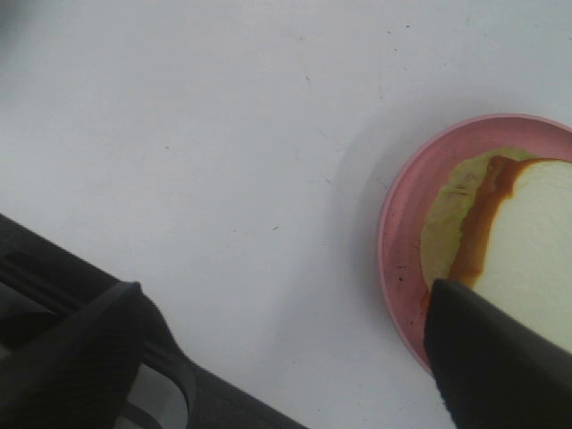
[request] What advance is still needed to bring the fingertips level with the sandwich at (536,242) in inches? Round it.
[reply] about 6 inches
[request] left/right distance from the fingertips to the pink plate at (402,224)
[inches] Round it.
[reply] 4 inches to the right
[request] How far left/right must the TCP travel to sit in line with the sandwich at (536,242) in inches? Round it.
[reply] 7 inches to the right
